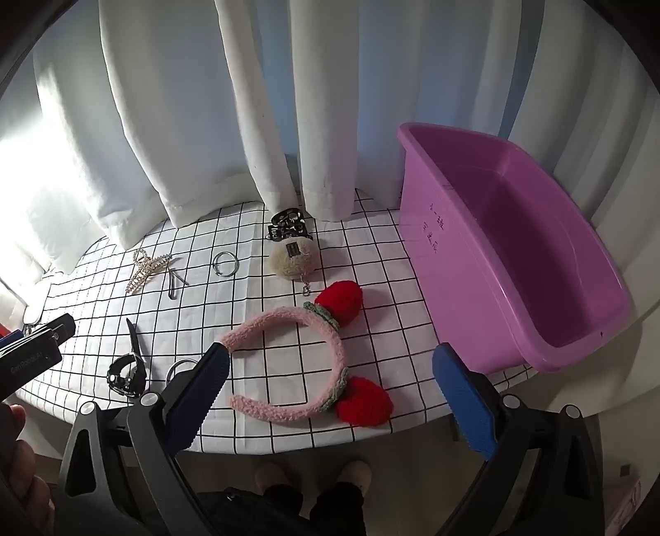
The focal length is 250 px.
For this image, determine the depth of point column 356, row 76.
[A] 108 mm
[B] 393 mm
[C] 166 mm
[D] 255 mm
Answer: [D]
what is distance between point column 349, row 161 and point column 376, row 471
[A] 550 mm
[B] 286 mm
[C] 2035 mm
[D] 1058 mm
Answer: [D]
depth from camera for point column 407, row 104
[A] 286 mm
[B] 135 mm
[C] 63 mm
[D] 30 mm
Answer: [A]
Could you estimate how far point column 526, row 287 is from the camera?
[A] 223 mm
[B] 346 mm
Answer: [B]
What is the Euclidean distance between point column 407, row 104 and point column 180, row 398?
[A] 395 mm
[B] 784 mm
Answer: [A]
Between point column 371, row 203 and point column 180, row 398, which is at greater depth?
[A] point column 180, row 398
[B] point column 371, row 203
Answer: [B]
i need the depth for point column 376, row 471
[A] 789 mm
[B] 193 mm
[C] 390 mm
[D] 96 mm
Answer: [A]
